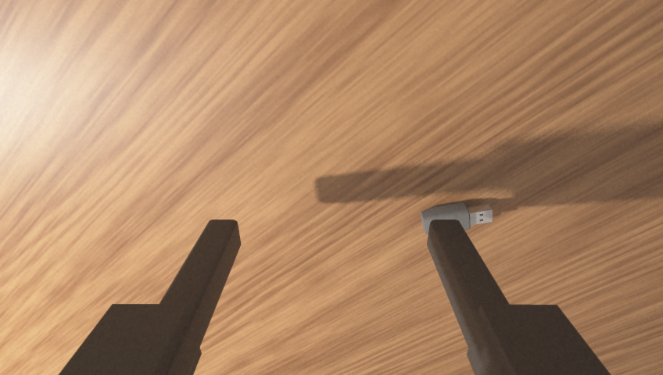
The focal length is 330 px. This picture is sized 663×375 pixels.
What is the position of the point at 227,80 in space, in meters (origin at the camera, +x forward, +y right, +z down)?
(0.153, -0.048, -0.049)

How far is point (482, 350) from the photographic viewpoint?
0.328 feet

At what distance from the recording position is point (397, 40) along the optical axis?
0.142m

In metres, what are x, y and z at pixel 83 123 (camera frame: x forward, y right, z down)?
(0.166, -0.124, -0.032)

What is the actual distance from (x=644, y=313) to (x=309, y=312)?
22.6cm

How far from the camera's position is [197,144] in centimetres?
17.0

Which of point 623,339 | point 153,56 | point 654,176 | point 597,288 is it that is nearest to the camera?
point 153,56

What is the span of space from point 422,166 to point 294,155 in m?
0.066

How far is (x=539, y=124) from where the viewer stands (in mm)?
159

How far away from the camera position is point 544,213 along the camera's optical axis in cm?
18.5

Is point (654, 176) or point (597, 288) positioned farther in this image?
point (597, 288)

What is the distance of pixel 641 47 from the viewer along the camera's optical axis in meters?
0.140

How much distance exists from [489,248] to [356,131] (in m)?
0.110

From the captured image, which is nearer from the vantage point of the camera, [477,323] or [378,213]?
[477,323]

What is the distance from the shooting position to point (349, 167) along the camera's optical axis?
174 millimetres

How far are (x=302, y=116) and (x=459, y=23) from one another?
0.078 m

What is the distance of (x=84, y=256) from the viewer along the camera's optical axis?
0.213 m

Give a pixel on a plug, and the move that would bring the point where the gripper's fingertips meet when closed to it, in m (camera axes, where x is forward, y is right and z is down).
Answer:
[458, 213], offset (0.015, 0.065, -0.007)
